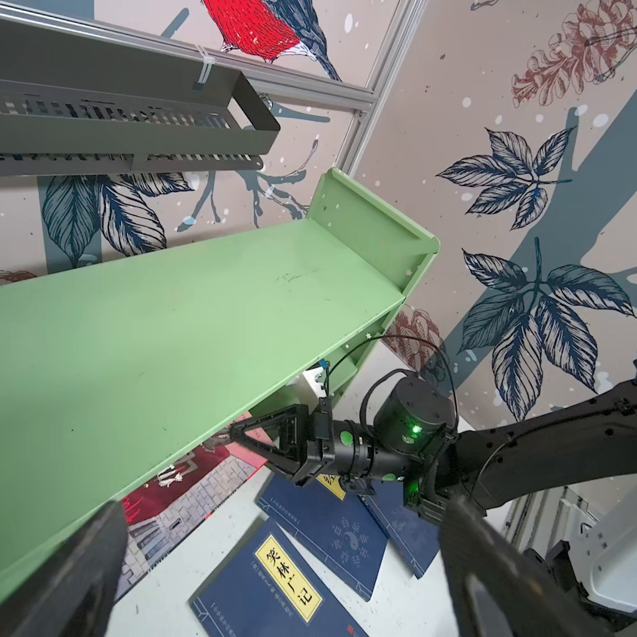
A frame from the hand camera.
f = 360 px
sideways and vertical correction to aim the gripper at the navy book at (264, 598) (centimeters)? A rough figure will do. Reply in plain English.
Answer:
Correction is 2 centimeters to the left and 39 centimeters down.
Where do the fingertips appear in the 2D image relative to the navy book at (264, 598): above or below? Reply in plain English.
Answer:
In the 2D image, the fingertips are above the navy book at (264, 598).
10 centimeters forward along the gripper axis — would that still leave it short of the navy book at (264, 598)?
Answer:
yes
